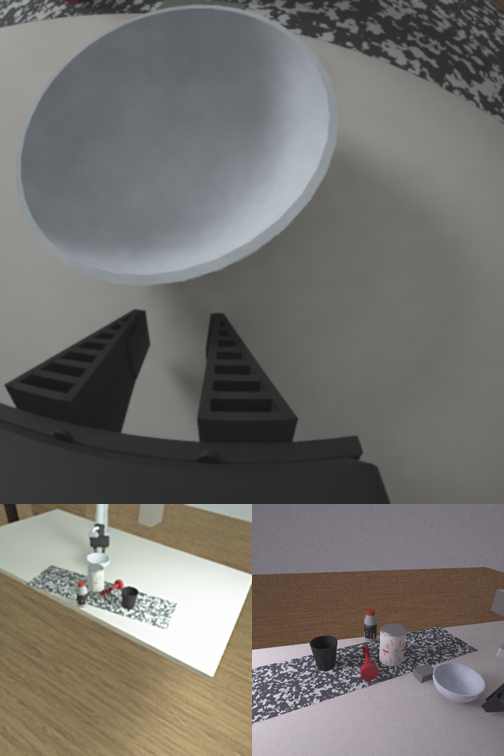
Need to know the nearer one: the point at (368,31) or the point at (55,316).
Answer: point at (55,316)
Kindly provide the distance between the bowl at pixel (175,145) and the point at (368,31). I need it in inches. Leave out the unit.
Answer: 6.0
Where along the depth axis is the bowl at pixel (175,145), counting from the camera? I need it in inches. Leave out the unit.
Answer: 5.4
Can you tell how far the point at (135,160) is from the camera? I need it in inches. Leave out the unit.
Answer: 5.4
